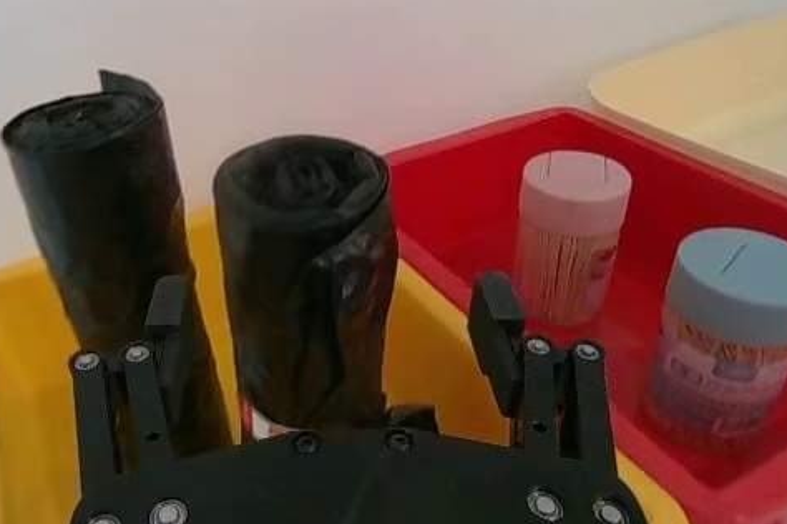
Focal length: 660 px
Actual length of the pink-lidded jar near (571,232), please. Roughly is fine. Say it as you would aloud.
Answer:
four inches
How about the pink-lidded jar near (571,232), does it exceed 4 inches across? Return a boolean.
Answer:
false
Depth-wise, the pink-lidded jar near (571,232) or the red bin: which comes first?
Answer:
the pink-lidded jar
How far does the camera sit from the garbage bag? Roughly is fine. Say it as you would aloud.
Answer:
six inches
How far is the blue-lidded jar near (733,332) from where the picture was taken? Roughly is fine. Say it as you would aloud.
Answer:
nine inches
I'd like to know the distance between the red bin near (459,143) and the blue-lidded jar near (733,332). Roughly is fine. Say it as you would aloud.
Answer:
seven inches
